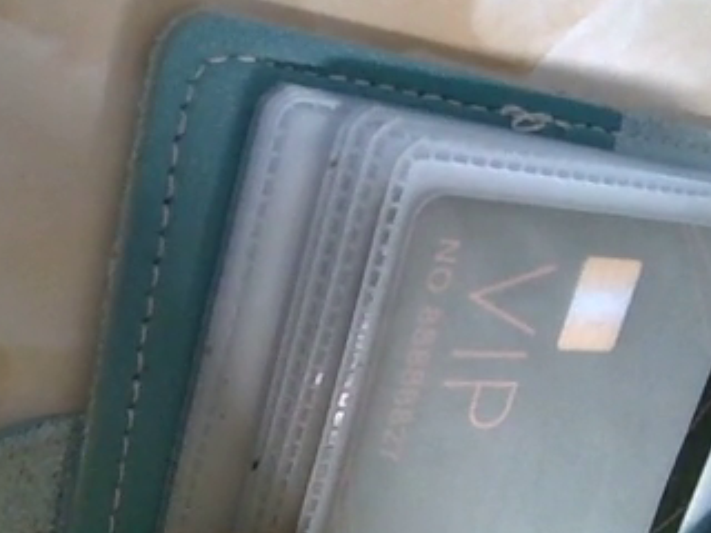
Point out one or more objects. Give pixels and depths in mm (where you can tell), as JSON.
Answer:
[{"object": "top credit card", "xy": [552, 394], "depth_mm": 105}, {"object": "clear sleeves", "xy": [307, 283]}]

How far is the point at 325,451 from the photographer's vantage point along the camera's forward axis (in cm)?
9.1

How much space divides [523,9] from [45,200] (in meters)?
0.06

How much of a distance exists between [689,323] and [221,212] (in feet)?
0.21

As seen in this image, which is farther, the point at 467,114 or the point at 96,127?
the point at 467,114

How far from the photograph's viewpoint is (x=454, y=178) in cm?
8.6

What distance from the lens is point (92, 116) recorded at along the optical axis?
0.253ft

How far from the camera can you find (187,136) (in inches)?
3.16

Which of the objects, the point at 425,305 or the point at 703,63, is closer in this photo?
the point at 425,305

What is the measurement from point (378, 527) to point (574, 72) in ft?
0.19

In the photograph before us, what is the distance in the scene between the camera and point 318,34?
0.283ft

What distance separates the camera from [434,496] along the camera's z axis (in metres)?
0.10

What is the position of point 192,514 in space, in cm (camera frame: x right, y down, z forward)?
(-1.7, 2.6, 9.1)

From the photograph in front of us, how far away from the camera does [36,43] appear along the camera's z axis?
7.2 cm

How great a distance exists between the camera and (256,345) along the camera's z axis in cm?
8.7

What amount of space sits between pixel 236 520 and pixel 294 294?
0.087 feet

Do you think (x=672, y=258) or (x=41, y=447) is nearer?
(x=41, y=447)

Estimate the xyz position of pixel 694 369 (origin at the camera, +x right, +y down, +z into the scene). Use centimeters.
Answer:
(4.5, 1.4, 12.1)
